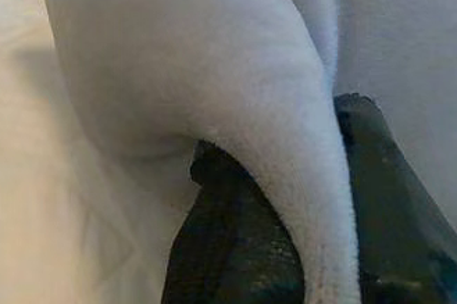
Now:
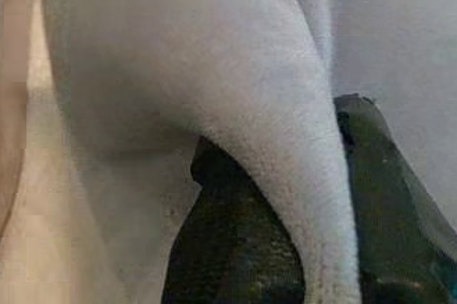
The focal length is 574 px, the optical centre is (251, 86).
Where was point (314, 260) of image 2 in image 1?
moved
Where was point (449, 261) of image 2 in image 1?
on the gripper
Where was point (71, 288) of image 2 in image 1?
out of view
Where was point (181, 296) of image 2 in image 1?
on the gripper
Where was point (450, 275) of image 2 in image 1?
on the gripper
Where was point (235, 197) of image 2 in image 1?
on the gripper
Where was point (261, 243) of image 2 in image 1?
on the gripper
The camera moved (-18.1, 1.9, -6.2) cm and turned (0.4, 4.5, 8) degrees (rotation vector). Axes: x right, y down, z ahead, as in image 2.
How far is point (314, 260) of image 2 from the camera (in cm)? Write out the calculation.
In image 1: it moved, so can't triangulate
Depth ≈ 6.0 cm
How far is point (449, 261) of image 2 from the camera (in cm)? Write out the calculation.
In image 1: it moves with the camera, so can't triangulate
Depth ≈ 6.2 cm
